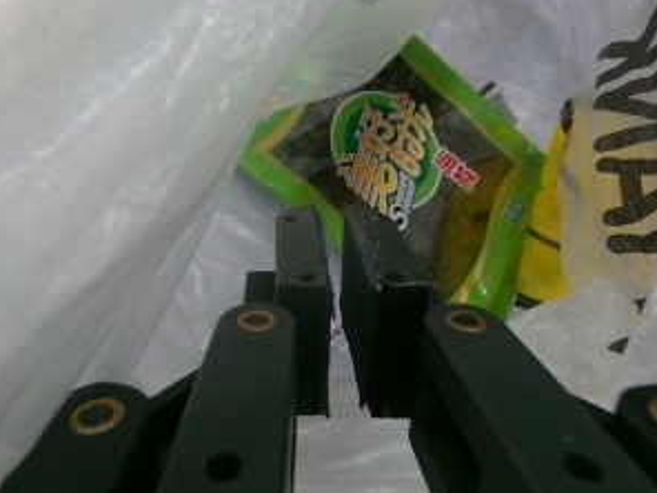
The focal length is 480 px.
[request] How far do you reckon the packet located at column 400, row 163 is from point column 484, row 189?
[reply] 0.040 metres
[request] What's the distance to point column 556, row 196 from the camera position?
[reply] 0.214 metres
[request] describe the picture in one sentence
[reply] A black two-jaw gripper reaches into whitish plastic, with a shiny green-edged packet bearing Asian characters ahead of it and something yellow and black at the right.
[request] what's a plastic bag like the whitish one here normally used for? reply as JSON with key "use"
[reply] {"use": "carrying or holding items such as shopping"}
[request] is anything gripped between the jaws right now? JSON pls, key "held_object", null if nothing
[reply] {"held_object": null}
[request] I want to know how far point column 484, row 189 is from the camera.
[reply] 0.211 metres
